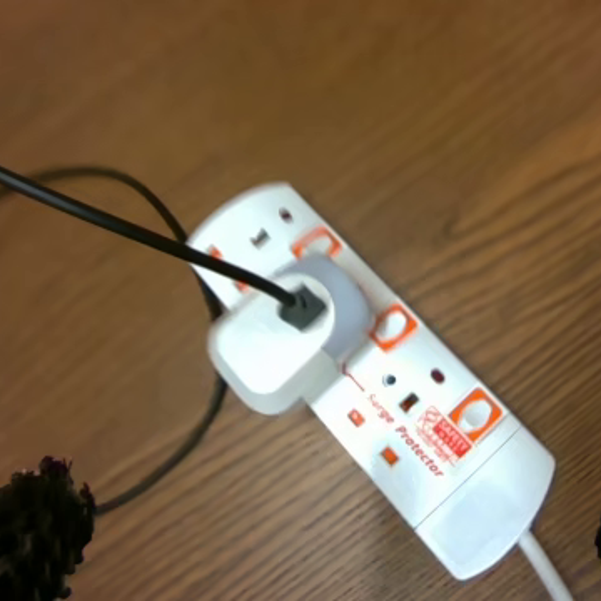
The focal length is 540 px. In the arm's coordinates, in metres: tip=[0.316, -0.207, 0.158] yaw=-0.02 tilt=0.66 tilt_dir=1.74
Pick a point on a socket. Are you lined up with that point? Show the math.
Socket: pixel (446, 449)
Going straight down, the gripper lands at: (404, 449)
Offset right in the picture: about 0.018 m
Offset up in the picture: about 0.000 m
Picture right, in the arm's axes = (cos(yaw), sin(yaw)) = (cos(-0.02), sin(-0.02)) = (1.000, -0.020)
Picture up, in the arm's axes = (-sin(yaw), cos(yaw)) = (0.020, 1.000)
Move = offset right * picture right + offset up * picture up = 0.018 * (1.000, -0.020) + 0.000 * (0.020, 1.000) = (0.018, 0.000) m
New position = tip + move = (0.316, -0.207) + (0.018, 0.000) = (0.334, -0.207) m
Distance to move = sqrt(0.018^2 + 0.000^2) = 0.018 m
Lined up (within 0.02 m)? 0.018 < 0.02, so yes
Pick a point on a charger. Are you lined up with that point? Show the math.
Charger: pixel (59, 199)
Going straight down, the gripper lands at: (404, 449)
Offset right in the picture: about -0.090 m
Offset up in the picture: about 0.073 m
Picture right, in the arm's axes = (cos(yaw), sin(yaw)) = (cos(-0.02), sin(-0.02)) = (1.000, -0.020)
Picture up, in the arm's axes = (-sin(yaw), cos(yaw)) = (0.020, 1.000)
Move = offset right * picture right + offset up * picture up = -0.090 * (1.000, -0.020) + 0.073 * (0.020, 1.000) = (-0.089, 0.075) m
New position = tip + move = (0.316, -0.207) + (-0.089, 0.075) = (0.227, -0.132) m
Distance to move = sqrt((-0.089)^2 + 0.075^2) = 0.116 m
Lined up (within 0.02 m)? 0.116 >= 0.02, so no
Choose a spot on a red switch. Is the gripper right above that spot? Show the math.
Red switch: pixel (394, 326)
Going straight down, the gripper lands at: (404, 449)
Offset right in the picture: about -0.004 m
Offset up in the picture: about 0.055 m
Picture right, in the arm's axes = (cos(yaw), sin(yaw)) = (cos(-0.02), sin(-0.02)) = (1.000, -0.020)
Picture up, in the arm's axes = (-sin(yaw), cos(yaw)) = (0.020, 1.000)
Move = offset right * picture right + offset up * picture up = -0.004 * (1.000, -0.020) + 0.055 * (0.020, 1.000) = (-0.003, 0.055) m
New position = tip + move = (0.316, -0.207) + (-0.003, 0.055) = (0.313, -0.152) m
Distance to move = sqrt((-0.003)^2 + 0.055^2) = 0.055 m
Lined up (within 0.02 m)? 0.055 >= 0.02, so no
